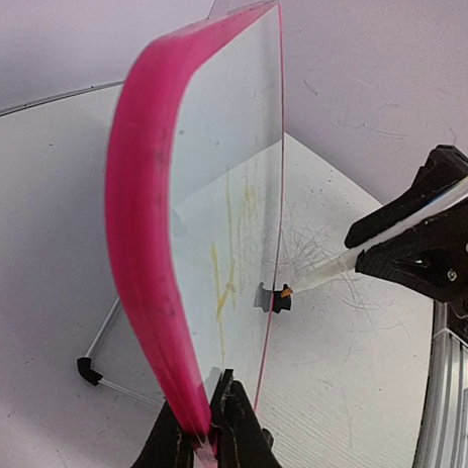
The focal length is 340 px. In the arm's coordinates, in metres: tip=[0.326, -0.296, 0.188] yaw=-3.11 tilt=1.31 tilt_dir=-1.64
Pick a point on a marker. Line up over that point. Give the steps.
Marker: at (423, 212)
Spot straight below the gripper: (209, 393)
Offset right in the picture ~ 0.103 m
Offset up in the picture ~ 0.082 m
Picture right, in the arm's axes = (cos(yaw), sin(yaw)) = (cos(-3.11), sin(-3.11)) = (-1.000, -0.032)
Picture up, in the arm's axes = (-sin(yaw), cos(yaw)) = (0.032, -1.000)
Move = offset right * picture right + offset up * picture up = 0.103 * (-1.000, -0.032) + 0.082 * (0.032, -1.000) = (-0.100, -0.085) m
Goal = tip + move = (0.326, -0.296) + (-0.100, -0.085) = (0.226, -0.381) m
Distance to move = sqrt((-0.100)**2 + (-0.085)**2) = 0.131 m
Lined up before moving (within 0.02 m)? 0.131 >= 0.02, so no
